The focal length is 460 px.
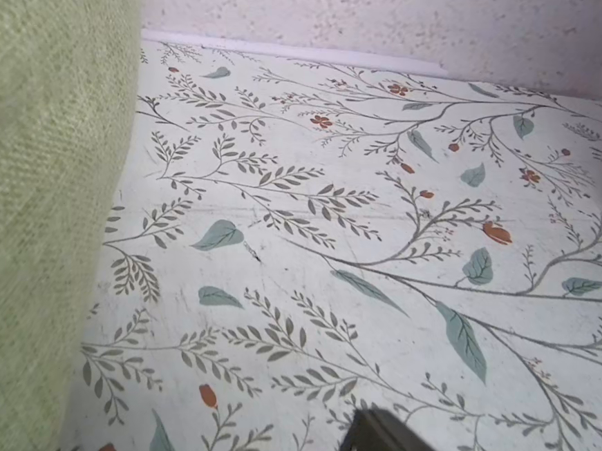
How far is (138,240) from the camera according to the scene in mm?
244

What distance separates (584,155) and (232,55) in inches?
10.73

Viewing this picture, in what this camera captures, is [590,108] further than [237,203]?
Yes

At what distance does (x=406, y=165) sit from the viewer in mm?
357

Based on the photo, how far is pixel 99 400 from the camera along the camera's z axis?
7.44 inches

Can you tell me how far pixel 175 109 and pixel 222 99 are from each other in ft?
0.13

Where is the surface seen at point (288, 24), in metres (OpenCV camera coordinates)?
(-0.012, -0.178, 0.440)

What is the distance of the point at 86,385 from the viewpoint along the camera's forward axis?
0.19 m

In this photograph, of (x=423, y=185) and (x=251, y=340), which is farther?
(x=423, y=185)

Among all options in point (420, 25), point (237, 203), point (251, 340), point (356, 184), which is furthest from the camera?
point (420, 25)

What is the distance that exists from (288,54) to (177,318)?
280mm

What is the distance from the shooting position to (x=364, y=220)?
308mm

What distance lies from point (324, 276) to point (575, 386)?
4.65 inches

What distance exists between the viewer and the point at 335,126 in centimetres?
36.5

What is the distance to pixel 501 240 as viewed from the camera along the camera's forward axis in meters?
0.33

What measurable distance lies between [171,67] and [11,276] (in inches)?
11.71

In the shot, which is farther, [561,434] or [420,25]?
[420,25]

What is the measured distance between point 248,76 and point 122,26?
23.5 cm

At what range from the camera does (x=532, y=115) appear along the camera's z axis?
0.45 metres

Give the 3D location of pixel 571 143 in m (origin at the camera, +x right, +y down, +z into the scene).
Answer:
(0.193, -0.063, 0.431)

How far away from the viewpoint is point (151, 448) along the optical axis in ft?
0.61

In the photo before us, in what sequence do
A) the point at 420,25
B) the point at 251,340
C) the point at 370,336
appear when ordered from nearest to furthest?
the point at 251,340 < the point at 370,336 < the point at 420,25

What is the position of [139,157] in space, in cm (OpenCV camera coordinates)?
(-10.3, -4.1, 28.4)
